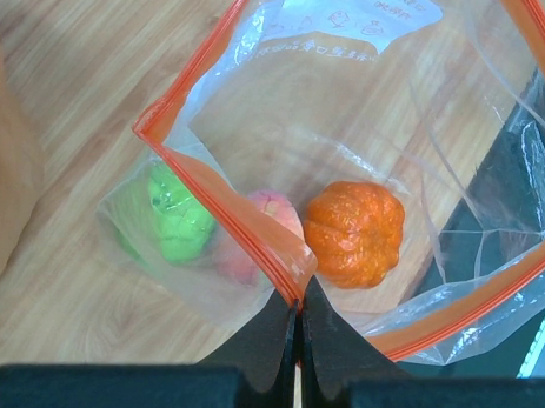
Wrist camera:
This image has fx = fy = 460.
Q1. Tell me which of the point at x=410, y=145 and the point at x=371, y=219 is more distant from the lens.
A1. The point at x=410, y=145 is further.

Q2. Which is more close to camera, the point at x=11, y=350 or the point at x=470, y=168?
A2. The point at x=11, y=350 is closer.

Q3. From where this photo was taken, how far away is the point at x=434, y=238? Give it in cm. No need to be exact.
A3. About 38 cm.

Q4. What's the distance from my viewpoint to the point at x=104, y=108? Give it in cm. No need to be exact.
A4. Roughly 35 cm.

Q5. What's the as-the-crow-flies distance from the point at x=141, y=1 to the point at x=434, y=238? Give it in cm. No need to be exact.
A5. 30 cm

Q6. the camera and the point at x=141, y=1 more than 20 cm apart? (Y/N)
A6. Y

